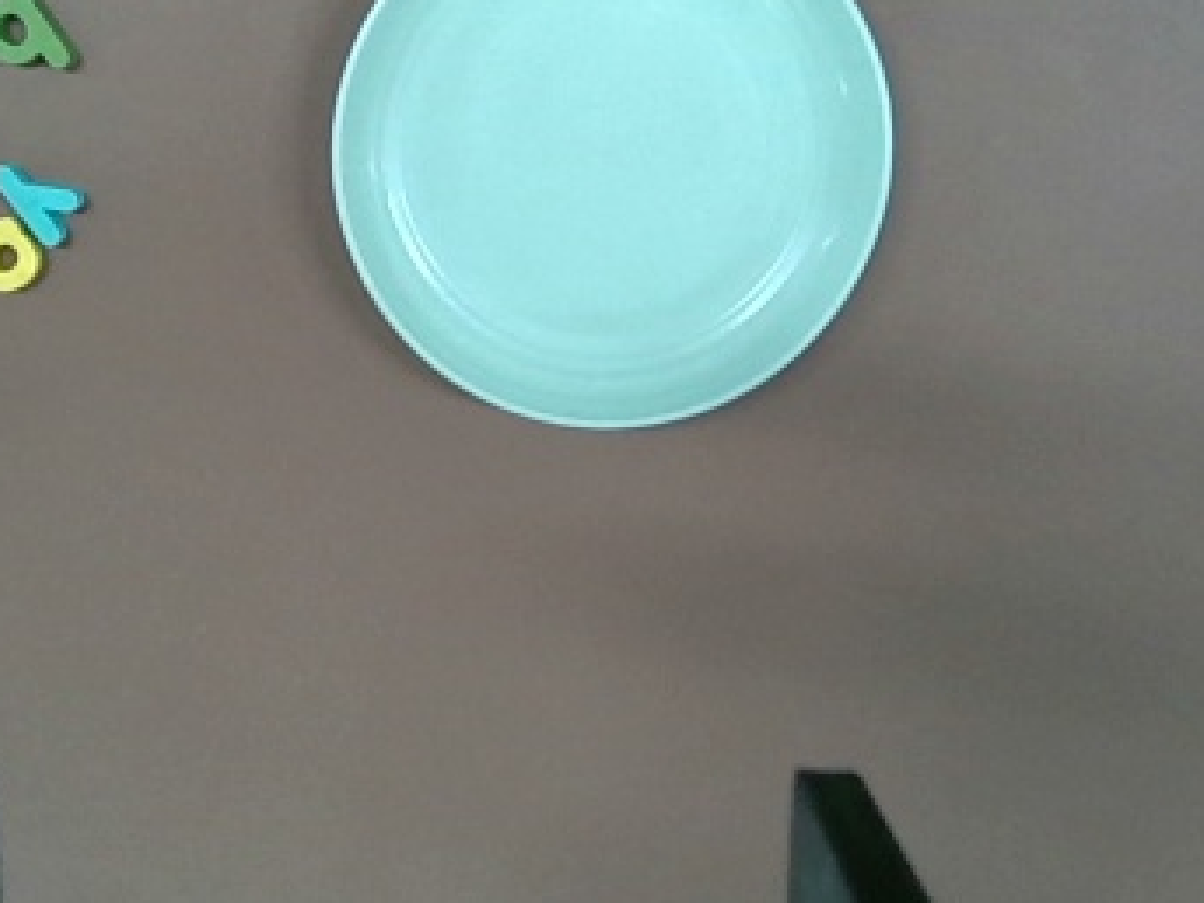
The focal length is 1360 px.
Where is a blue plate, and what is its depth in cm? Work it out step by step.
Pixel: (614, 124)
Edges: (334, 148), (890, 148)
Size in pixels = 890 - 334 = 556 px
Actual size ~ 19.8 cm
Depth = focal length * actual size / size in pixels = 1360 * 19.8 / 556 = 48.4 cm
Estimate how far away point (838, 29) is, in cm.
47.7
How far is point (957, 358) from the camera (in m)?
0.521
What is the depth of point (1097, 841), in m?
0.566
